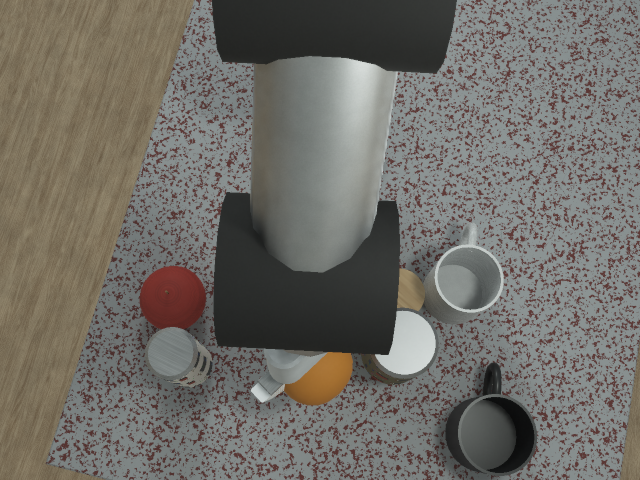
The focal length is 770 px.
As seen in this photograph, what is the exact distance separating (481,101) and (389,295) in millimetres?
563

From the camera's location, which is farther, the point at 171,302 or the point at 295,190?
the point at 171,302

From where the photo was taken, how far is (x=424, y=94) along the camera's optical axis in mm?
984

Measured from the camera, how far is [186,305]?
33.43 inches

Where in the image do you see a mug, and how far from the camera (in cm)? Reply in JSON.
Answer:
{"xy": [463, 281], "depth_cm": 92.2}

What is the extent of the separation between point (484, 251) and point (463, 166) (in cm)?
16.2

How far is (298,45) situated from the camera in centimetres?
38.9

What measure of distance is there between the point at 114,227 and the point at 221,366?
3.282 feet

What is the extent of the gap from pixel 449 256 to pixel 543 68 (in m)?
0.308

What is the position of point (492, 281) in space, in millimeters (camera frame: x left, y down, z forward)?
(-195, 47, 867)

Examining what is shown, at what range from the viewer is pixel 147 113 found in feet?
6.167

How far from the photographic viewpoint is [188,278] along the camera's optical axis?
86.0 cm

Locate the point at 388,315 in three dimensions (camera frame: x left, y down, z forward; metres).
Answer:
(-0.044, 0.048, 0.490)

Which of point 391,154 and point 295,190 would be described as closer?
point 295,190

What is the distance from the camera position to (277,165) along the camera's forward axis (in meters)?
0.446

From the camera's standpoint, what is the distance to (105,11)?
1945mm

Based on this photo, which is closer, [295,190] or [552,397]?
[295,190]

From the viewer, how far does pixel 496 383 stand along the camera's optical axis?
831mm
